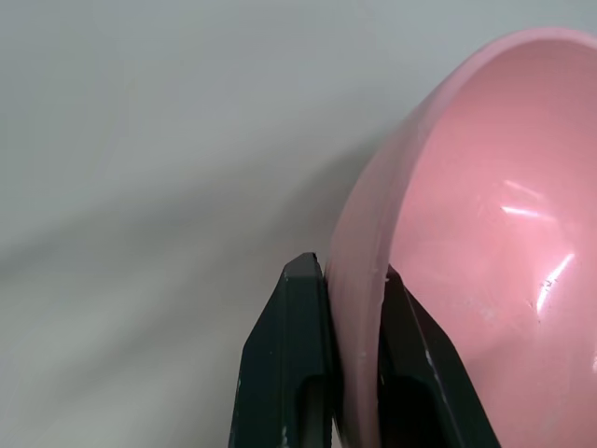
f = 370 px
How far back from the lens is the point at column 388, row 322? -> ~64 millimetres
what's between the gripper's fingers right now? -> the rim of a pink bowl
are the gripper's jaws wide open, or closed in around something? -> closed in around something
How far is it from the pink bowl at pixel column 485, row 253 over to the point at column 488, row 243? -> ~4 millimetres
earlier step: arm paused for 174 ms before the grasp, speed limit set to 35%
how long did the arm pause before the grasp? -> 174 ms
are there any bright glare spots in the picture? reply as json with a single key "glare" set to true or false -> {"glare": true}
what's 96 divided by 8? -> 12
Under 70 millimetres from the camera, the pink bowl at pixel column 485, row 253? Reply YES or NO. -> NO
